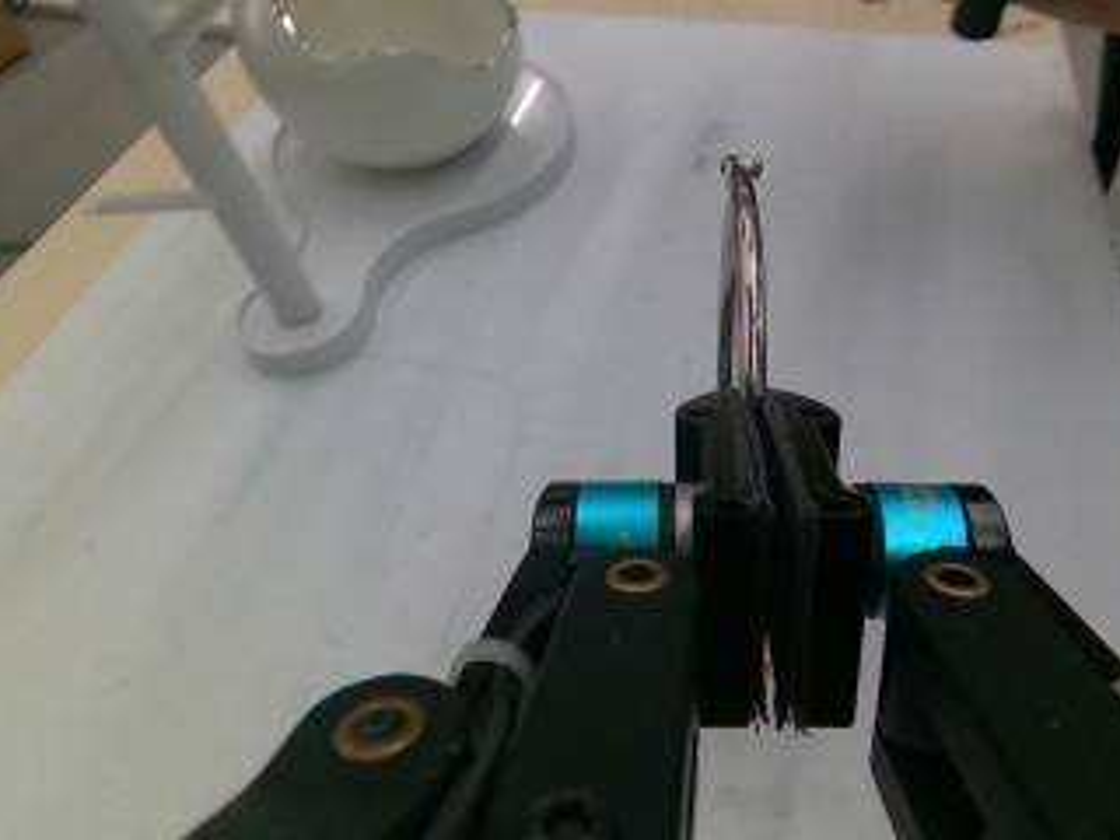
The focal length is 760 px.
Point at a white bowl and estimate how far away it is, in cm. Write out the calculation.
Position in the image: (383, 75)
Edges: (257, 84), (512, 84)
Size in the image = 512 − 257 = 255 px
True size ≈ 11.5 cm
Distance from the camera = focal length × true size ÷ size in the image = 760 × 11.5 ÷ 255 = 34.3 cm
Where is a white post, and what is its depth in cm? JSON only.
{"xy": [215, 176], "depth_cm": 27.9}
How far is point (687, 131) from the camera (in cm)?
44.2
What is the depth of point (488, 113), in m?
0.382
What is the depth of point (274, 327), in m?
0.340
